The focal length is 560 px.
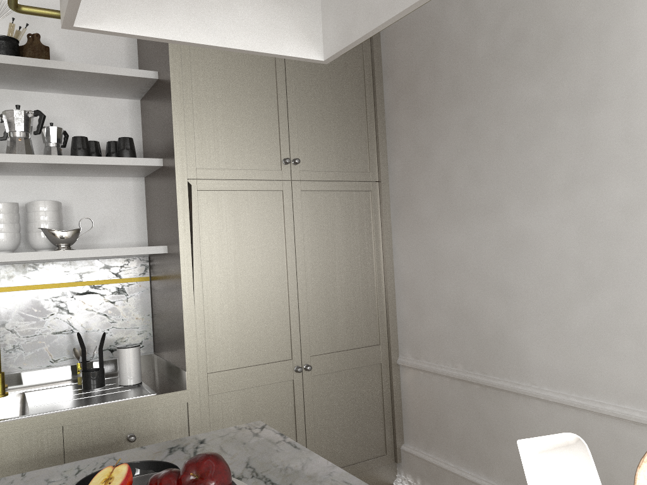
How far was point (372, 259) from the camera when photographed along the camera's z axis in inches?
107

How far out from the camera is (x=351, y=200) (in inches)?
105

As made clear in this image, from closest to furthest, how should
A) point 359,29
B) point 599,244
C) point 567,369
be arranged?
point 359,29
point 599,244
point 567,369

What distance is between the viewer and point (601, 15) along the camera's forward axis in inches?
69.5

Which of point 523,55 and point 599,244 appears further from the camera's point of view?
point 523,55

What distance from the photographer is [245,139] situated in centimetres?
241

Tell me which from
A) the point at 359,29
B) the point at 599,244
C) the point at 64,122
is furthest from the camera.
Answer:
the point at 64,122

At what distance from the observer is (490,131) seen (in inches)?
85.7

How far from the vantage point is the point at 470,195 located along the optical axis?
2.28 metres

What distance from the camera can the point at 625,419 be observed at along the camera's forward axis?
1.75 m

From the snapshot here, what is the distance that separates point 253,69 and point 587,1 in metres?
1.32

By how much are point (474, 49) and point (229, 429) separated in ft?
5.58

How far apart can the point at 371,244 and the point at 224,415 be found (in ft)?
3.40

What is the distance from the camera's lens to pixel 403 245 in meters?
2.68

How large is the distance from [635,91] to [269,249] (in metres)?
1.48

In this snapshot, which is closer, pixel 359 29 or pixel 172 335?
pixel 359 29

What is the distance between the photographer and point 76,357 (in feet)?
7.88

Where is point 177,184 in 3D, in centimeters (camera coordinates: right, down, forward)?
(-58, -23, 223)

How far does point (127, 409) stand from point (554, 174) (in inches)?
69.5

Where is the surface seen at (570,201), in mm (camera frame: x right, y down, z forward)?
(833, -137, 1886)

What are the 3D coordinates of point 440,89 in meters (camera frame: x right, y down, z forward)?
(0.50, -0.66, 2.41)

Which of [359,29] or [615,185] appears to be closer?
[359,29]

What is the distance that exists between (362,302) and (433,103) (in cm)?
97
